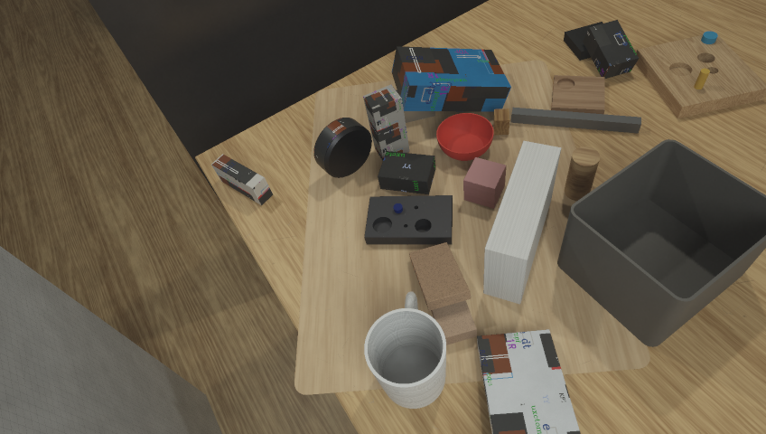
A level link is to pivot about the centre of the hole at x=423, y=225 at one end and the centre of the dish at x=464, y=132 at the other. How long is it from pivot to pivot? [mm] around 163 millimeters
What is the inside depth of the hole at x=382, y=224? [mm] around 8 millimeters
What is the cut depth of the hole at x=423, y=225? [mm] around 15 millimeters
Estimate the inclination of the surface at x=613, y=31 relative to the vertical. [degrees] around 73°
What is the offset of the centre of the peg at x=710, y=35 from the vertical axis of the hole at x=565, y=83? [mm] around 228 millimeters
